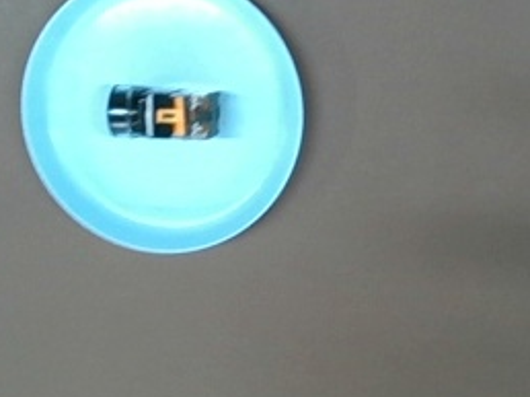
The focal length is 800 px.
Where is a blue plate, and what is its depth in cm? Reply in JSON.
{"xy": [87, 186], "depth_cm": 53.9}
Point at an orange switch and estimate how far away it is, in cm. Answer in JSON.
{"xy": [163, 114], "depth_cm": 49.3}
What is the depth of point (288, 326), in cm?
55.4
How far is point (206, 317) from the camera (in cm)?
55.8
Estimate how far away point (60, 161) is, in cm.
53.5
